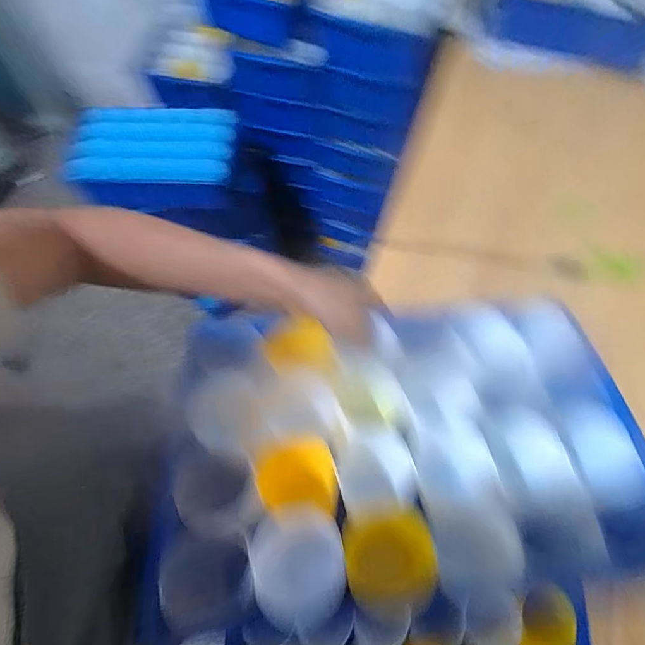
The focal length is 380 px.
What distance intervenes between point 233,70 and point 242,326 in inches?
40.22

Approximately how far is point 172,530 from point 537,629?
435 mm

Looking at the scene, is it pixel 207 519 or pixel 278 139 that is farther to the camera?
pixel 278 139

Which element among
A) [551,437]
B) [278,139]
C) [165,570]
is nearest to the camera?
[165,570]

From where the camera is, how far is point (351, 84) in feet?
3.391

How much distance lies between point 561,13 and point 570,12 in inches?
0.78

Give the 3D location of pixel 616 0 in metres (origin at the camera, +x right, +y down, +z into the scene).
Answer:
(0.684, -0.736, 0.883)

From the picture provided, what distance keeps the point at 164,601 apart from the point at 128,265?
27.1 cm

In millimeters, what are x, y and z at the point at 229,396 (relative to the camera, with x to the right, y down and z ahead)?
(-81, 68, 345)

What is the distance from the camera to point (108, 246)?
14.13 inches

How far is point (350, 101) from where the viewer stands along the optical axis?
3.513 feet

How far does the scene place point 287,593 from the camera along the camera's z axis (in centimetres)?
25.1

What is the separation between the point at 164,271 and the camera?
0.372 meters

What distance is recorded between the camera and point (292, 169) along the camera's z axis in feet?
4.356

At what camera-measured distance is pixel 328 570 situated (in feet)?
0.839

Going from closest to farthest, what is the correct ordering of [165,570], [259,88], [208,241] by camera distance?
[165,570], [208,241], [259,88]

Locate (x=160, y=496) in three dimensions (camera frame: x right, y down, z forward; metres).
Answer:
(-0.119, 0.132, 0.285)

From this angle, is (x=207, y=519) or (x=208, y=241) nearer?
(x=207, y=519)

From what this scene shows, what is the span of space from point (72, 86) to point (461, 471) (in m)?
2.293

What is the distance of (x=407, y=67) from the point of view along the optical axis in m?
0.973

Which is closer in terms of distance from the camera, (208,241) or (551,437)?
(551,437)

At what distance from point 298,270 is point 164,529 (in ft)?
0.792

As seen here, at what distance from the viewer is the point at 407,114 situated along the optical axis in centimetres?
106.6
